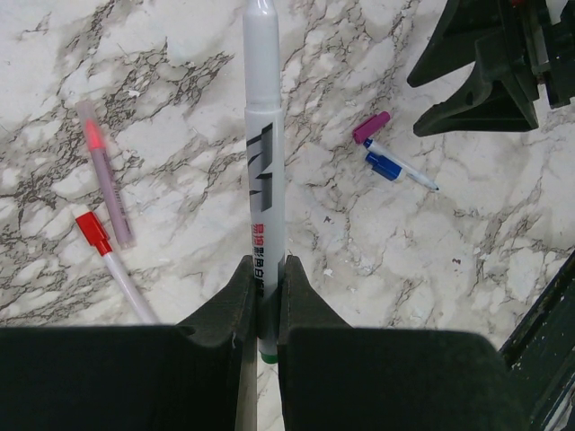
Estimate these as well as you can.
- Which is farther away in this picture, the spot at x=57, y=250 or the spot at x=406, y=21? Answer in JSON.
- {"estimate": "spot at x=406, y=21"}
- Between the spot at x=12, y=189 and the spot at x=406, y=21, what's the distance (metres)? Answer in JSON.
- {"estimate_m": 0.388}
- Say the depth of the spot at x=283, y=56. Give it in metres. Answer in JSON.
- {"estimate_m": 0.324}
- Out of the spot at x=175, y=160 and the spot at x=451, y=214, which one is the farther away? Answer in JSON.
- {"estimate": "spot at x=451, y=214"}
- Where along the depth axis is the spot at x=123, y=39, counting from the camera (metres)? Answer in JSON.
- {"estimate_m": 0.293}
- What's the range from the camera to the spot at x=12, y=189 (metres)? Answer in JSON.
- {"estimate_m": 0.261}
